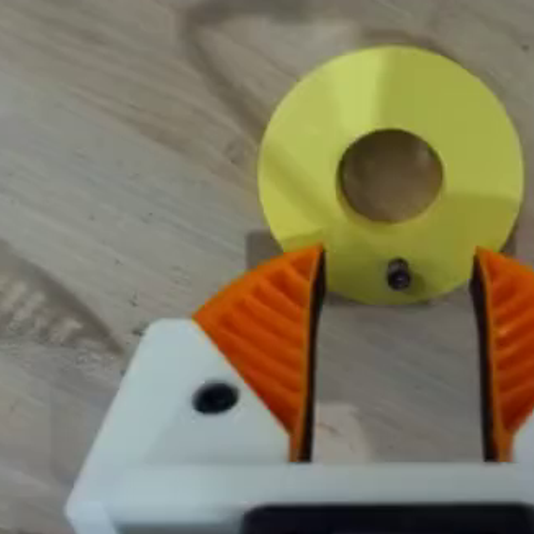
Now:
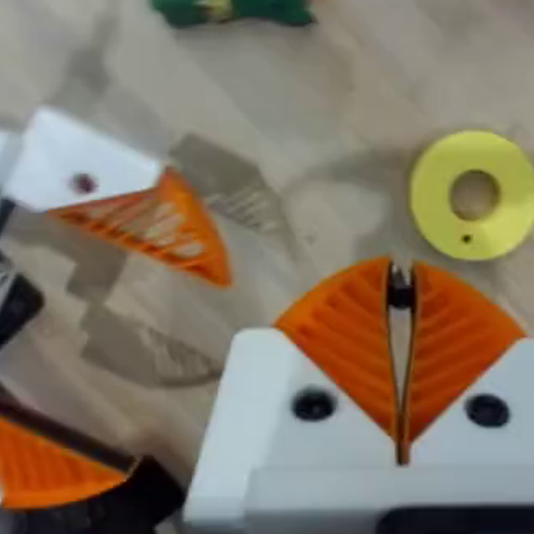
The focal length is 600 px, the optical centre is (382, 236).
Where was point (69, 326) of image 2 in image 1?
out of view
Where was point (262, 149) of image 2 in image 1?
out of view
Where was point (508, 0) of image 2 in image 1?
out of view
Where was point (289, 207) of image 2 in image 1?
[84, 296]
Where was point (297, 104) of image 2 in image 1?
[11, 114]
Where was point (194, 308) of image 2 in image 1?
[19, 486]
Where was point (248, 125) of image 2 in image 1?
out of view
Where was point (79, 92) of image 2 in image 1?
out of view
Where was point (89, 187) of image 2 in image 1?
out of view
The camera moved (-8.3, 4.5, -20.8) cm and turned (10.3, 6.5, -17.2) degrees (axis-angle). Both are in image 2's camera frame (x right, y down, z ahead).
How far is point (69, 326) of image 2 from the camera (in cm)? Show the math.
Same point in image 1: out of view, so can't triangulate
Estimated depth ≈ 42.9 cm
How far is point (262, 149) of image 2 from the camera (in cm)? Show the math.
Same point in image 1: out of view, so can't triangulate
Estimated depth ≈ 41.6 cm
